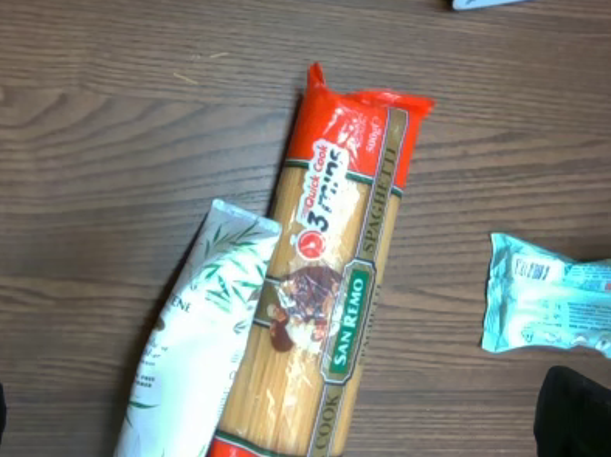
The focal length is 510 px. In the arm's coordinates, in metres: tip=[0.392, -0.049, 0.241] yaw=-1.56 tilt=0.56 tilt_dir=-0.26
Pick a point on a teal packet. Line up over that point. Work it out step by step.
Teal packet: pixel (565, 302)
Going straight down, the gripper lands at: (203, 301)
Offset right in the image ≈ 0.253 m
Offset up in the image ≈ -0.005 m
Image right, in the arm's axes = (cos(yaw), sin(yaw)) = (cos(-1.56), sin(-1.56)) = (0.011, -1.000)
Image up, in the arm's axes = (-sin(yaw), cos(yaw)) = (1.000, 0.011)
Move = offset right × image right + offset up × image up = 0.253 × (0.011, -1.000) + (-0.005) × (1.000, 0.011) = (-0.002, -0.253) m
Target = tip + move = (0.392, -0.049) + (-0.002, -0.253) = (0.390, -0.302) m
Length of the move = √((-0.002)² + (-0.253)²) = 0.253 m
Already lined up (within 0.02 m)? 0.253 ≥ 0.02, so no
